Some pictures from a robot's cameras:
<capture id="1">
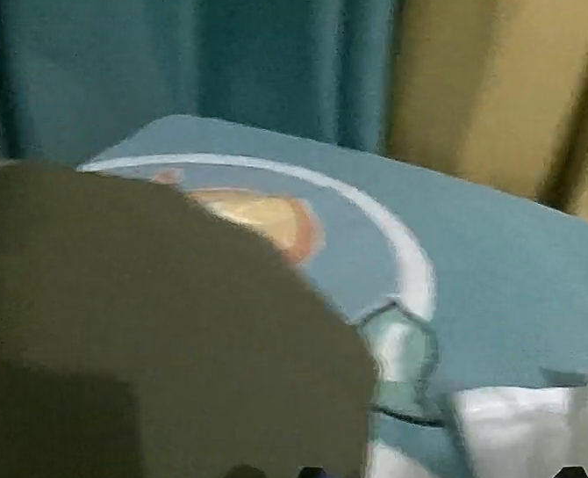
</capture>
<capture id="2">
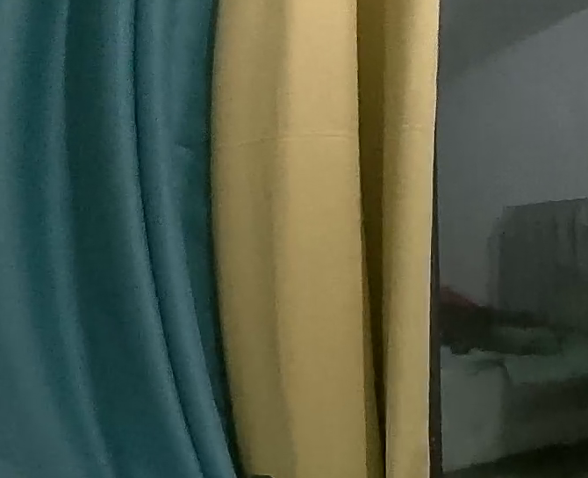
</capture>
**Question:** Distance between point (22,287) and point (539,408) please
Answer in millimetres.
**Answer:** The distance is about 1244 mm.

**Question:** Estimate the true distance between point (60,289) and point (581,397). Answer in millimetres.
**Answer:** Roughly 1296 mm in a straight line.

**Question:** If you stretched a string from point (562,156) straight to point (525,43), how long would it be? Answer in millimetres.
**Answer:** Close to 306 mm.

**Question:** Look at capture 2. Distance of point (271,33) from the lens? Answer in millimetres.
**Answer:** The camera is 642 mm from point (271,33).

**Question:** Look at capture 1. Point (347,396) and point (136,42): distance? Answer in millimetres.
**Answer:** Close to 392 mm.

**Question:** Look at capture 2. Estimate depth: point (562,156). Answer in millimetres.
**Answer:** Close to 1221 mm.

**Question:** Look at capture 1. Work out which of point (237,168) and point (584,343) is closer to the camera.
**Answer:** That would be point (584,343).

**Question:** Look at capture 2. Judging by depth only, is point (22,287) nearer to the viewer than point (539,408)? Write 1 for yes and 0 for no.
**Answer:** 1

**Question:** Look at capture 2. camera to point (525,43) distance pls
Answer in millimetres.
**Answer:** I'd say 1149 mm.

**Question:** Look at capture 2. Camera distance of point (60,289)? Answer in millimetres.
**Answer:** 636 mm, roughly.

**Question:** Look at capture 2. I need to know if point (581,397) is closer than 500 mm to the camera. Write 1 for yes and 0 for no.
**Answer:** 0

